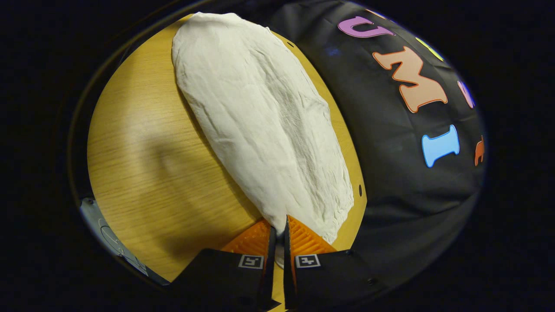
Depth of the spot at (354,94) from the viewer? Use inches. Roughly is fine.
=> about 21 in
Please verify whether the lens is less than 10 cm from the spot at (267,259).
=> yes
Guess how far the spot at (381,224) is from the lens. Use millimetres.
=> about 523 mm
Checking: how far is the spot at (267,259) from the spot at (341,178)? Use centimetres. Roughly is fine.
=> about 28 cm
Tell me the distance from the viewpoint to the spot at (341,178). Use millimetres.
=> about 299 mm
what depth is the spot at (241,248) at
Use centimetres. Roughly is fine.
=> about 8 cm
